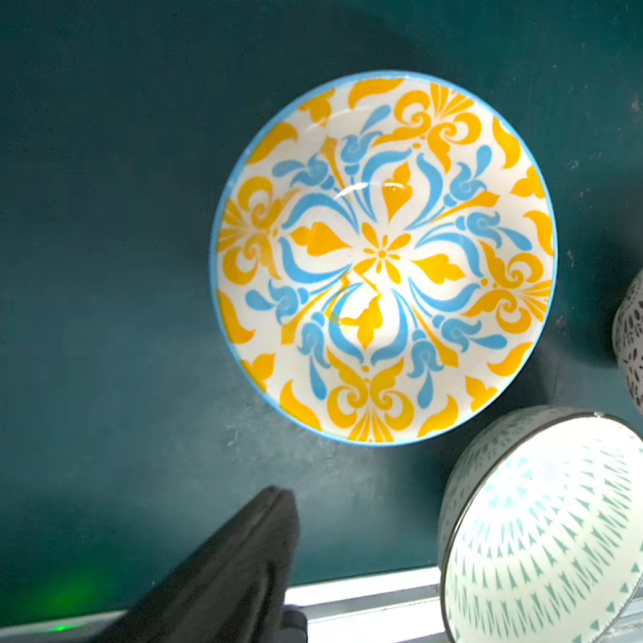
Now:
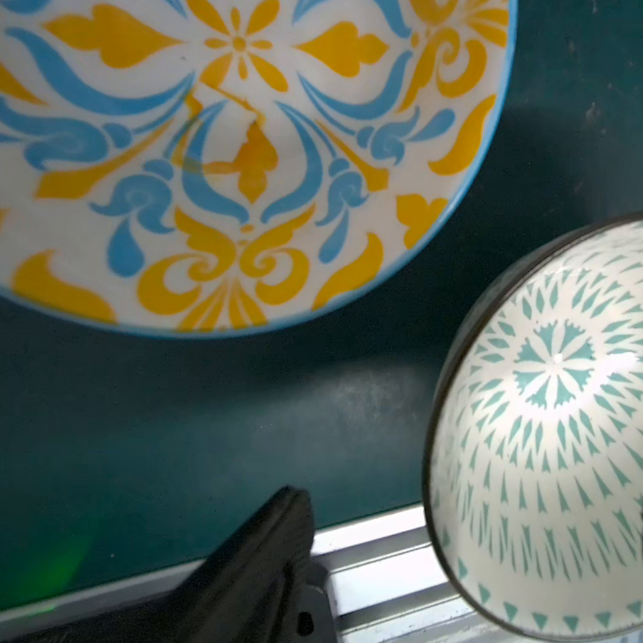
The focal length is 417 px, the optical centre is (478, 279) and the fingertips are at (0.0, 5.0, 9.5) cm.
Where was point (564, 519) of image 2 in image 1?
[498, 595]
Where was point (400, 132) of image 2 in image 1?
[464, 329]
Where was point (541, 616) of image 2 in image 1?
out of view
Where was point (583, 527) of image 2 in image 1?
[510, 602]
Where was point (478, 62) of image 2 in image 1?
[525, 322]
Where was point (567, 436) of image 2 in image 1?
[506, 535]
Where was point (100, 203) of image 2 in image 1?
[299, 345]
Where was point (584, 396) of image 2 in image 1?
[522, 507]
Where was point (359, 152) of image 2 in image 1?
[432, 329]
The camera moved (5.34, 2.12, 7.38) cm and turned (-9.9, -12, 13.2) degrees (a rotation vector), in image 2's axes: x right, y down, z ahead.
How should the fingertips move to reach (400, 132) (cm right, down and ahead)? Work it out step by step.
In image 1: (464, 329)
Lens distortion: small
With the camera's turn undone = (464, 329) rotated by (9.9, 12, -13.2) degrees = (555, 249)
Shift in x = 555 - 400 = 155 px
Pixels from centre = 555 - 478 = 77 px
Depth = (focal length · move right - pixels from centre · move ahead) / shift = (417 · 5.34 - 77 · 7.38) / 155 = (2226.78 - 568.26) / 155 = 1658.52 / 155 = 10.7 cm
Right of the camera ≈ -2.0 cm
Down from the camera ≈ -3.5 cm
From the fingertips = (right, down, depth) - fingertips = (-2.0, -3.5, 10.7) - (0.0, 5.0, 9.5) = (-2.0, -8.5, 1.2) cm
Is that point where the fingertips would close? no
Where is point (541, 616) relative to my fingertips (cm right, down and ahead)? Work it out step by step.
In image 1: out of view, so can't triangulate
Depth ≈ 11.7 cm
Right of the camera ≈ 1.8 cm
Down from the camera ≈ 8.9 cm
From the fingertips = (right, down, depth) - fingertips = (1.8, 8.9, 11.7) - (0.0, 5.0, 9.5) = (1.8, 3.9, 2.2) cm
Is that point where the fingertips would close? no
